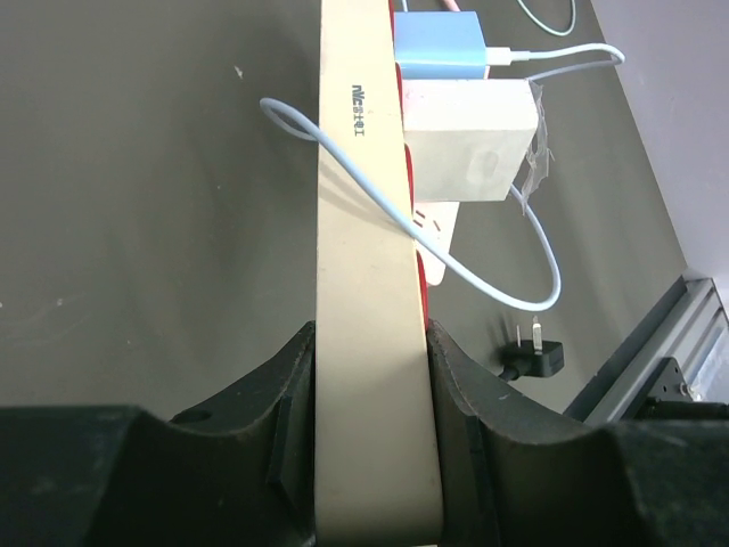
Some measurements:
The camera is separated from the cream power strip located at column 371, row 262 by 123 mm.
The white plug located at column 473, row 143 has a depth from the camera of 185 mm.
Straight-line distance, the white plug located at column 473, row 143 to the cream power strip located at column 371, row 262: 91 mm.
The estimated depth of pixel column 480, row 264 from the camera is 332 mm.
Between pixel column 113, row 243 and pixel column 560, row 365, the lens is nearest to pixel column 113, row 243.
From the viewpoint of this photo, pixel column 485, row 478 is 61 mm away.
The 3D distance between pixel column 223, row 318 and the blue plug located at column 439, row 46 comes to 160 mm.
